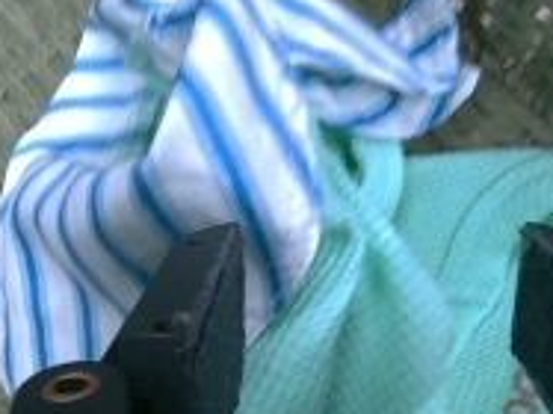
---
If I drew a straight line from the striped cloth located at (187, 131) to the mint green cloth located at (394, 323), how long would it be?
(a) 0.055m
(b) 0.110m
a
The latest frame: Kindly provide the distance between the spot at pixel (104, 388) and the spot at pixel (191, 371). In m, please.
0.010m
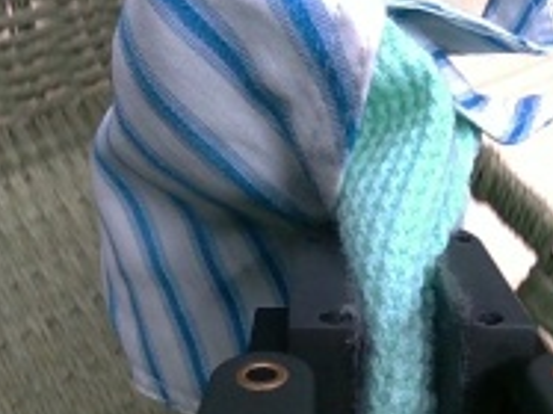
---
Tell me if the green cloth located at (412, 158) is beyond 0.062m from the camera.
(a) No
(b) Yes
b
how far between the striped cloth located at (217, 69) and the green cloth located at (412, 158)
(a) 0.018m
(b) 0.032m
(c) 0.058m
b
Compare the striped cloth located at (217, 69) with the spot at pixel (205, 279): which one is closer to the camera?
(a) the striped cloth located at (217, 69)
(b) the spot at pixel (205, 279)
a
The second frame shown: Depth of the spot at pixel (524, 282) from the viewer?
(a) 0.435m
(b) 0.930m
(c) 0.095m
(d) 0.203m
d
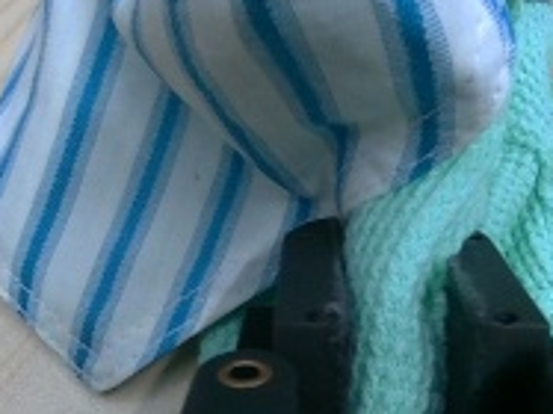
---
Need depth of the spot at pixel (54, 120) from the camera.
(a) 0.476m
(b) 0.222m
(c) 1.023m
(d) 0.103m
d
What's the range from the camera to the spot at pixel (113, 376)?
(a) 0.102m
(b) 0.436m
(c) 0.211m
a
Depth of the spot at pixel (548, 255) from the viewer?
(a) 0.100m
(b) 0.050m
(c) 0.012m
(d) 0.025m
a
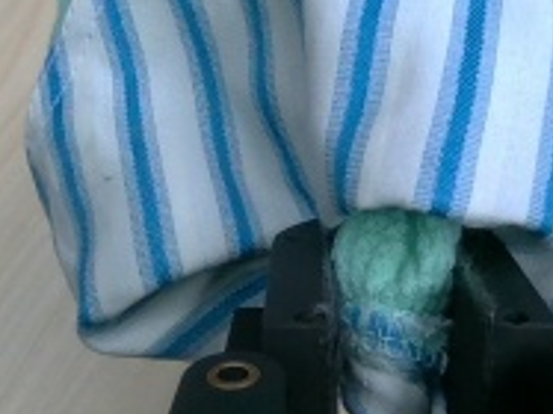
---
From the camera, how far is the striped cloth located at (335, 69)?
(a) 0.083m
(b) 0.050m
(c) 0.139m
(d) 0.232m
a
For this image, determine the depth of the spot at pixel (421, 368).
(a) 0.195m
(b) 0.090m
b
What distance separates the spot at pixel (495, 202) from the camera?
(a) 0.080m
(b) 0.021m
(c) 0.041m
a
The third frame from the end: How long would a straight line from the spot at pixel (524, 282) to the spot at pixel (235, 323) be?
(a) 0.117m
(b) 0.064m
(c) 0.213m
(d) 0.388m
a
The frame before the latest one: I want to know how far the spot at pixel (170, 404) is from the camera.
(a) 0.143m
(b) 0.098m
b
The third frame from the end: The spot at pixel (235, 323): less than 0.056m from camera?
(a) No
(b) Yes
a
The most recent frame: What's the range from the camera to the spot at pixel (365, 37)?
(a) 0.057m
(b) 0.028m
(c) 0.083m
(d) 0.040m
c
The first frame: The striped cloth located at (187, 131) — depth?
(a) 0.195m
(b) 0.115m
b
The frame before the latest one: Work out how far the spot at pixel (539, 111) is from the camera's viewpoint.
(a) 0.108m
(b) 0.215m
a
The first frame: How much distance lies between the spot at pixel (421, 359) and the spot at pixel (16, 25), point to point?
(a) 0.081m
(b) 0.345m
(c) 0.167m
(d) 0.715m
c
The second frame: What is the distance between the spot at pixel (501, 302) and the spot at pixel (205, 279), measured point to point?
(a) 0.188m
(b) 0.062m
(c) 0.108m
b
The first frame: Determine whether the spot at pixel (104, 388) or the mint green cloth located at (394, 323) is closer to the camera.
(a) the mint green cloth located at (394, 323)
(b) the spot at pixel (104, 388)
b
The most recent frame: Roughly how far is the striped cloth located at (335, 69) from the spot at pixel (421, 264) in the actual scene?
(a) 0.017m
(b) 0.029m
b
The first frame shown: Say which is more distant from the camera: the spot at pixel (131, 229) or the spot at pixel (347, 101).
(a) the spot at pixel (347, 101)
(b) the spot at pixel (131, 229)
a
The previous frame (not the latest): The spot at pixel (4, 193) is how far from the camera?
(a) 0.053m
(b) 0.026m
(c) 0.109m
c
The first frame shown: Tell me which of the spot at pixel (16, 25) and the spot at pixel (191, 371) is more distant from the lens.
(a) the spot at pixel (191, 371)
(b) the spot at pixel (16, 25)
b
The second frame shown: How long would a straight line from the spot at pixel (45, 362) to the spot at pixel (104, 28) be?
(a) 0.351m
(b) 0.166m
b
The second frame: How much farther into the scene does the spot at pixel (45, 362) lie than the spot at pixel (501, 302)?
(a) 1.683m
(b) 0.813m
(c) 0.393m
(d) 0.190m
d
